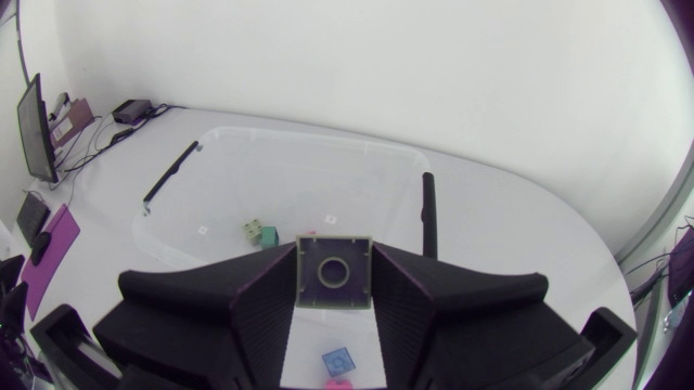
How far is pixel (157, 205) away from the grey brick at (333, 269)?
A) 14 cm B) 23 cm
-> B) 23 cm
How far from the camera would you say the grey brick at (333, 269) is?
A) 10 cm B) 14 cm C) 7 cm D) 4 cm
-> A) 10 cm
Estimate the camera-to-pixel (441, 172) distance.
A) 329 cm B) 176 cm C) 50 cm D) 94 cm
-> C) 50 cm
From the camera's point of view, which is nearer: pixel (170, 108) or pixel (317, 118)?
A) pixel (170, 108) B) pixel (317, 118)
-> B) pixel (317, 118)
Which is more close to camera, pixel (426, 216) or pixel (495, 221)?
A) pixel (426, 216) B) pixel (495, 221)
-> A) pixel (426, 216)
